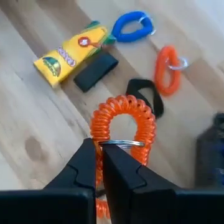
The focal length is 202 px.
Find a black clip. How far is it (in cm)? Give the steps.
Location: (96, 69)
Edge pixels: (79, 87), (111, 55)
Size in pixels = sqrt((111 - 79)**2 + (87 - 55)**2) = 45 px
True size ~ 5.5 cm
Depth = focal length * true size / size in pixels = 202 * 5.5 / 45 = 24.7 cm
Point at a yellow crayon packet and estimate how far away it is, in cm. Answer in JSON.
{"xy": [66, 55], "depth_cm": 23.1}
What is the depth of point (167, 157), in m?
0.223
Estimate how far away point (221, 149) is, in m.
0.219
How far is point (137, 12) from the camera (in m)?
0.262
